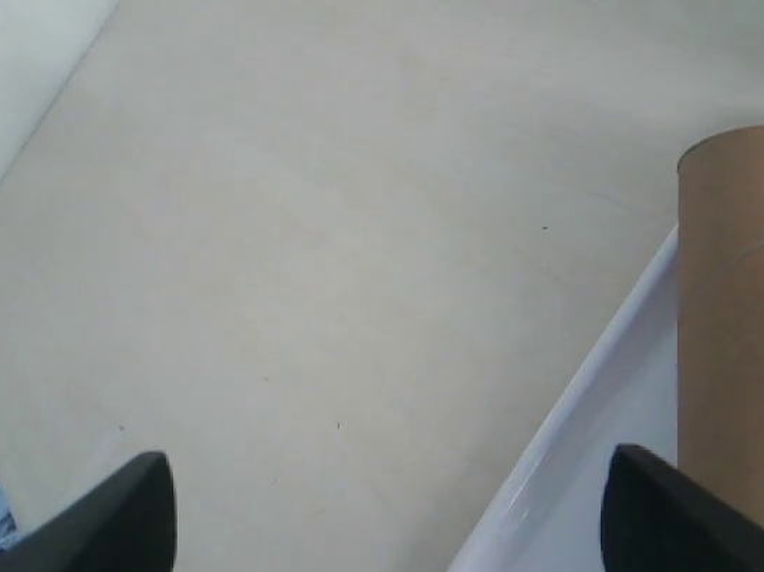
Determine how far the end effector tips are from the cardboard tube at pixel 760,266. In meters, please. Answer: approx. 0.164 meters
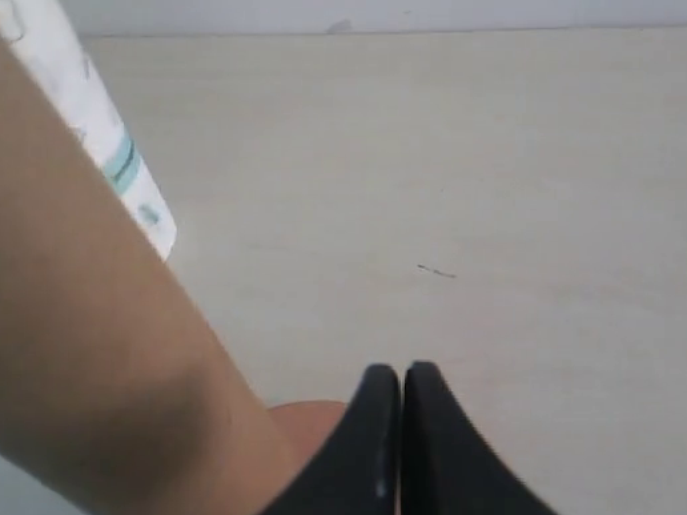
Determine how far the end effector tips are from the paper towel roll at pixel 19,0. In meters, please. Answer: approx. 0.222 meters
